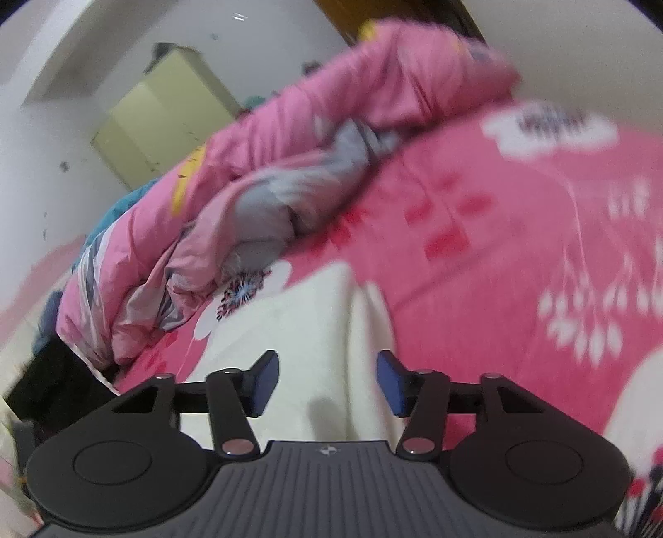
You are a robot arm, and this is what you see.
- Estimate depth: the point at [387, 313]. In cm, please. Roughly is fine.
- ~27 centimetres
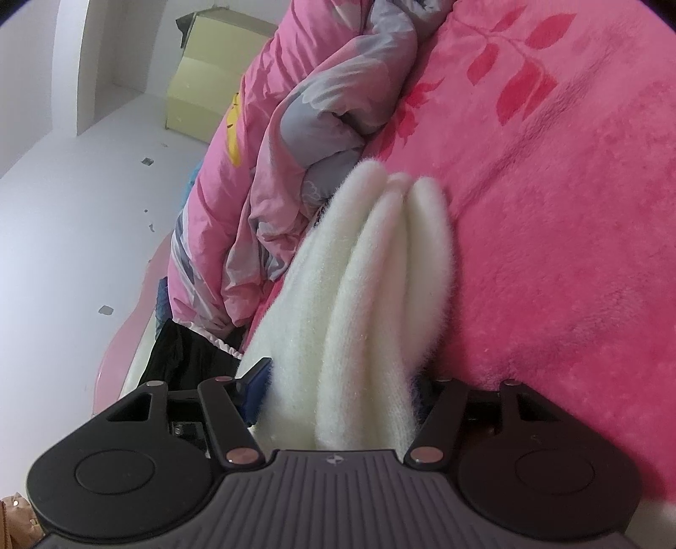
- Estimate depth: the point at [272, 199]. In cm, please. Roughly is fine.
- ~51 centimetres
